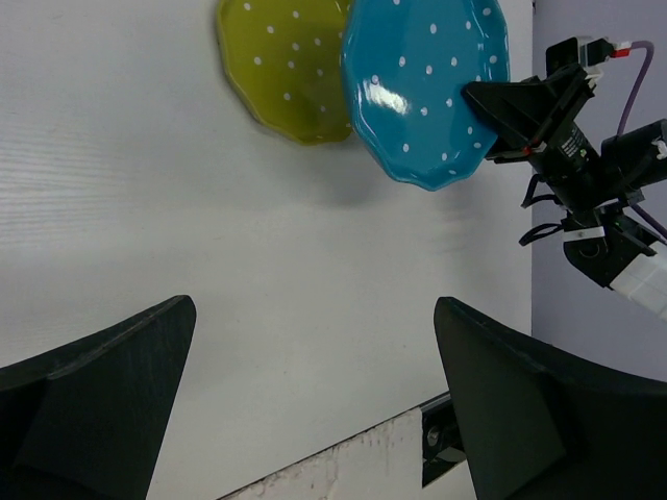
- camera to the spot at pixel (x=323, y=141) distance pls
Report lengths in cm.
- 44.1 cm.
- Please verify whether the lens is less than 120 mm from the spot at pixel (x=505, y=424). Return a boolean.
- True
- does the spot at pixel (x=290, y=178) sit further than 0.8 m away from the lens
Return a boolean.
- False
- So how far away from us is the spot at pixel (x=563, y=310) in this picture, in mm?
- 803 mm.
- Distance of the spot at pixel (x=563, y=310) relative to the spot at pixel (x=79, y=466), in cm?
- 88.9 cm.
